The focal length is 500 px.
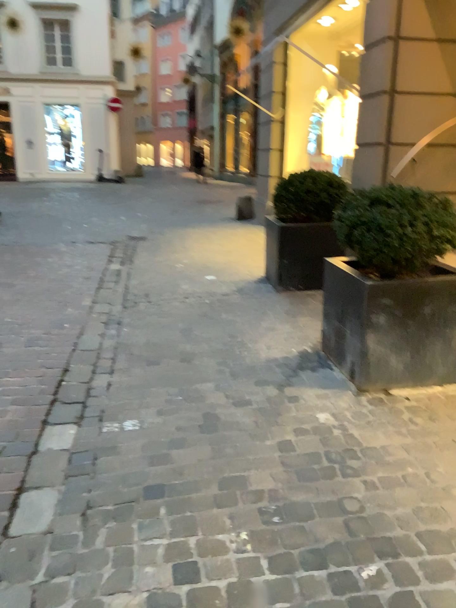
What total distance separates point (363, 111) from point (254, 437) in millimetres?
3230

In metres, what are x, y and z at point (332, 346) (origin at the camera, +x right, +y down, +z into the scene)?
(0.64, 0.30, 3.07)

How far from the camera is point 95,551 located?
162 cm

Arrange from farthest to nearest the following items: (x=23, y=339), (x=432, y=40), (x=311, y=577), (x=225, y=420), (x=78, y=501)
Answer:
(x=432, y=40)
(x=23, y=339)
(x=225, y=420)
(x=78, y=501)
(x=311, y=577)

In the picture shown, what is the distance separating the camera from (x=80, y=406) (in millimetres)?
2555

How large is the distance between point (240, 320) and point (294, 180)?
1.45m

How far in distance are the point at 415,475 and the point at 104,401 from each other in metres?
1.52

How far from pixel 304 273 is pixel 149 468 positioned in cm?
276

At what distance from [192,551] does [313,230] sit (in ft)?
10.3

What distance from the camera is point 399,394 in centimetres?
261

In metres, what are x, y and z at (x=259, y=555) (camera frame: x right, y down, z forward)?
(0.10, 0.82, 1.60)

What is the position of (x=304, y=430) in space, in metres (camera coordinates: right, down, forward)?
(0.35, 0.61, 2.31)

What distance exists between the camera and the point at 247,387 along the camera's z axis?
108 inches

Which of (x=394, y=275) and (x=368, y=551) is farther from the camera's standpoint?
(x=394, y=275)

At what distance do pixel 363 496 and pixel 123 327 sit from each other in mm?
2230

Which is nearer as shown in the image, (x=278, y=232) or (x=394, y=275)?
(x=394, y=275)

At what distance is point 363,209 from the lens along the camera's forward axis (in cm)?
263

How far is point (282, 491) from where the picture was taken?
1.89 m

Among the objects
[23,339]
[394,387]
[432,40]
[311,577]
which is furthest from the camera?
[432,40]

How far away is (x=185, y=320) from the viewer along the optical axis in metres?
3.77

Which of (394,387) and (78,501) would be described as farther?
(394,387)

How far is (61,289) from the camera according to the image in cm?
450

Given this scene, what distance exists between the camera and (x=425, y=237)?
2416mm
